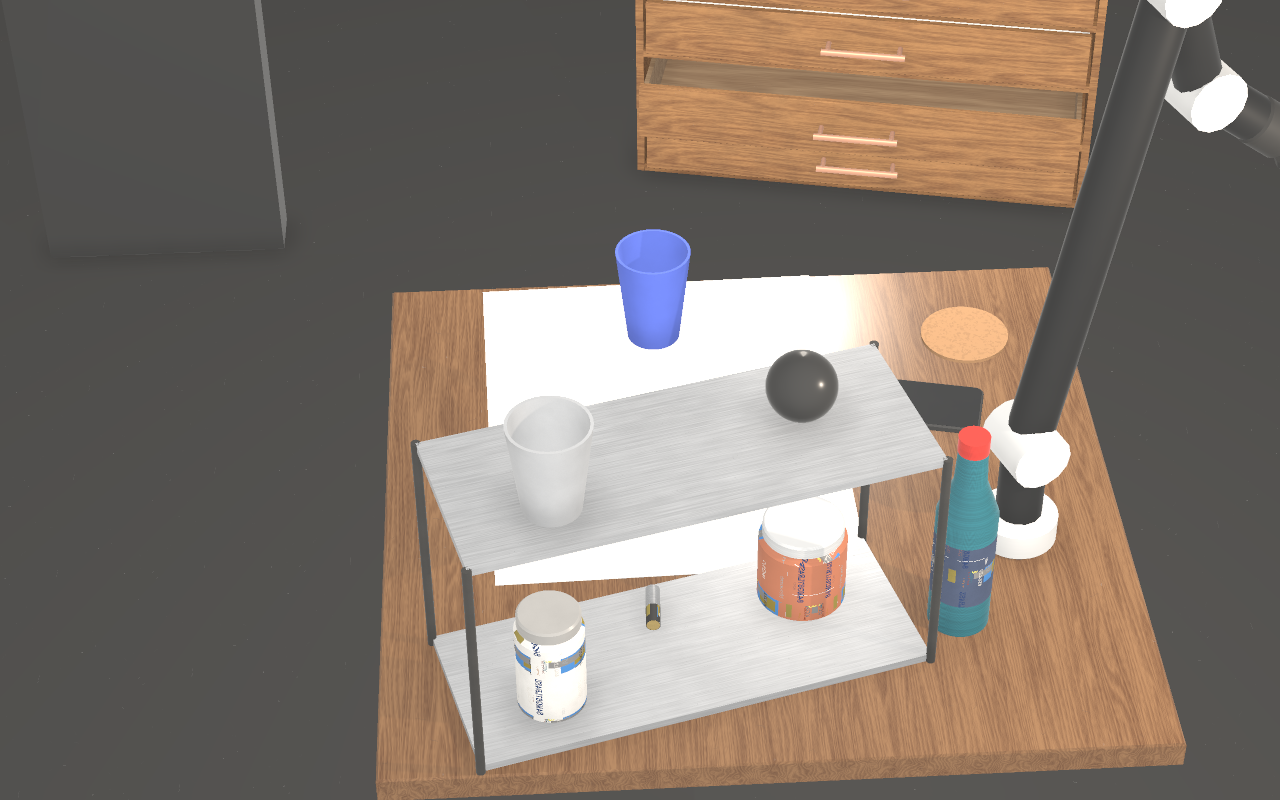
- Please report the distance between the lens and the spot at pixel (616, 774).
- 2.39 m
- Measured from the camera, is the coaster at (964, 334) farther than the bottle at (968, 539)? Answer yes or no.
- Yes
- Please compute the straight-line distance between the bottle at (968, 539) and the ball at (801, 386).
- 0.24 m
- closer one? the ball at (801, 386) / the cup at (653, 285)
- The ball
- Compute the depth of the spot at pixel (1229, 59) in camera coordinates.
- 4.77 m
